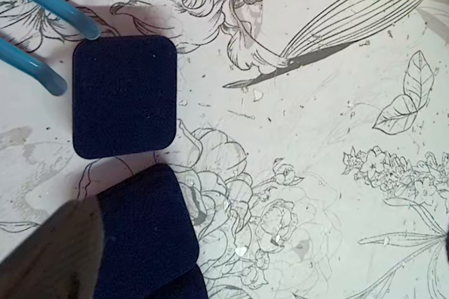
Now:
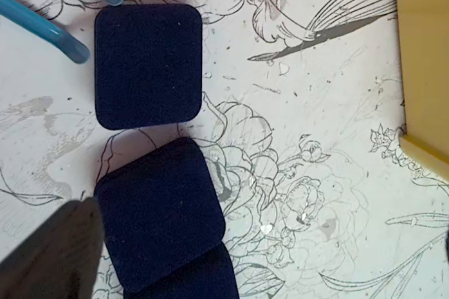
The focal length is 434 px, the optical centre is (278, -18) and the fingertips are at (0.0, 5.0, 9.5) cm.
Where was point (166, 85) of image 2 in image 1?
[143, 113]
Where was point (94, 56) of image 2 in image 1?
[72, 87]
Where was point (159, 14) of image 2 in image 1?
[136, 45]
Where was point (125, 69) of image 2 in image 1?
[102, 99]
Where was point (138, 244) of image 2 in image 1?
[114, 268]
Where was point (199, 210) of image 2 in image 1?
[175, 234]
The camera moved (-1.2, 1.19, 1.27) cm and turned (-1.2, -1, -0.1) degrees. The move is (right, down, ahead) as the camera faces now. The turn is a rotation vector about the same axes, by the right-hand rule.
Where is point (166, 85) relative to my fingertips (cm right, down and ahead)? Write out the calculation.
In image 1: (143, 113)
Lens distortion: small, but non-square pixels can throw off triangulation
Estimated depth ≈ 22.4 cm
Right of the camera ≈ -5.8 cm
Down from the camera ≈ 5.0 cm
From the fingertips = (right, down, depth) - fingertips = (-5.8, 5.0, 22.4) - (0.0, 5.0, 9.5) = (-5.8, 0.0, 12.9) cm
Between the fingers? no
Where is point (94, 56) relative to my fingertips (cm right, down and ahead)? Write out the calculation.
In image 1: (72, 87)
Lens distortion: small, but non-square pixels can throw off triangulation
Estimated depth ≈ 21.8 cm
Right of the camera ≈ -9.2 cm
Down from the camera ≈ 3.5 cm
From the fingertips = (right, down, depth) - fingertips = (-9.2, 3.5, 21.8) - (0.0, 5.0, 9.5) = (-9.2, -1.5, 12.3) cm
Between the fingers? no
